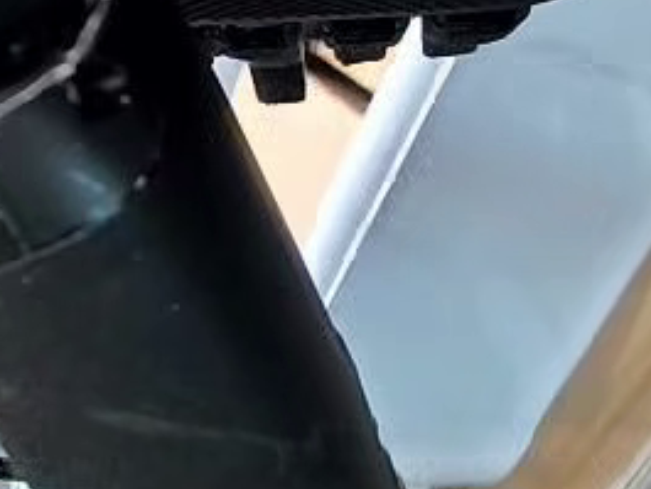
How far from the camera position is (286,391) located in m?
0.08

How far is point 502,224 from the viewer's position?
1.474ft

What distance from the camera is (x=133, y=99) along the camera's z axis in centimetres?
6.2

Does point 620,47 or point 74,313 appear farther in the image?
point 620,47

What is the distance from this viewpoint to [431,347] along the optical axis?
0.48 m

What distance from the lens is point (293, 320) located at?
77 mm

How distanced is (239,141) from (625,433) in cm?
65.8

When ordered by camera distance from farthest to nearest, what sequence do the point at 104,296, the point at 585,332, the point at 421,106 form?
the point at 585,332
the point at 421,106
the point at 104,296

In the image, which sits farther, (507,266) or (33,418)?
(507,266)

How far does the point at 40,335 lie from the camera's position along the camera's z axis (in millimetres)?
66

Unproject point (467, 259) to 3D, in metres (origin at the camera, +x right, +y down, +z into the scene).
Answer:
(0.085, 0.008, 0.451)

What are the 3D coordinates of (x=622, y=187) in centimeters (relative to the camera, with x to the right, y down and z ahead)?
(18.8, -3.7, 48.2)

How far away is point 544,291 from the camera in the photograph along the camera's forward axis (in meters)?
0.50

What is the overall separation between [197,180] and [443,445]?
516 mm

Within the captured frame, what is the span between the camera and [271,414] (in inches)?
2.95

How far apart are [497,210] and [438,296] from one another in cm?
6.3

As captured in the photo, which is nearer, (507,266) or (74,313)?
(74,313)

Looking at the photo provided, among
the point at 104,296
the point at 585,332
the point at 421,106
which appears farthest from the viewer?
the point at 585,332

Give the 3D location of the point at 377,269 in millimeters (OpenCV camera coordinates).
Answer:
(29, 13, 420)

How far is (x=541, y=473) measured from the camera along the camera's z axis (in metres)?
0.64

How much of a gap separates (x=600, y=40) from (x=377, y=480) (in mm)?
383

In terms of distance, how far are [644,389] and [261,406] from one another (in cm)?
62.2

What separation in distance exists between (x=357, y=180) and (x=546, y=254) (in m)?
0.16
